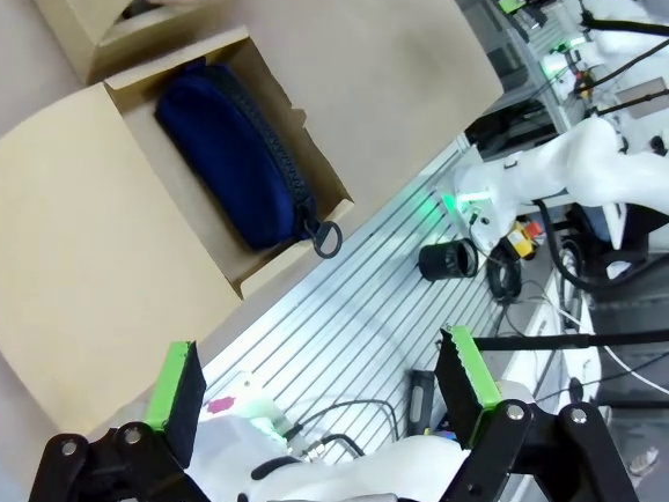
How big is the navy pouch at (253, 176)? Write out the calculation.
True span ≈ 21.9 cm
Endpoints: (180, 74), (298, 240)
Span in the image = √((298 - 180)² + (240 - 74)²) = 204 px
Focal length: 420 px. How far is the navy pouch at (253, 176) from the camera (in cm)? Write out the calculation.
Distance = focal length · true span / span in the image = 420 · 21.9 / 204 = 45.1 cm
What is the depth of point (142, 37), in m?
0.386
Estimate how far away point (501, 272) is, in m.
1.033
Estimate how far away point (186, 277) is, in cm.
35.8
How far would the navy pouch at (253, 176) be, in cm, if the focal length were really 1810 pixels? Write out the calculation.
Distance = focal length · true span / span in the image = 1810 · 21.9 / 204 = 194.3 cm
